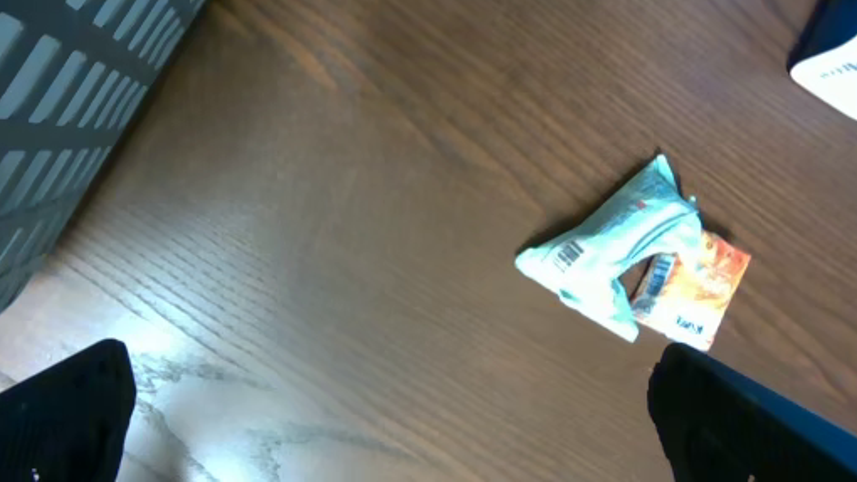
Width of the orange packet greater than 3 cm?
yep
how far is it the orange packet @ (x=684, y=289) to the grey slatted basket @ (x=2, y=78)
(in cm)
38.5
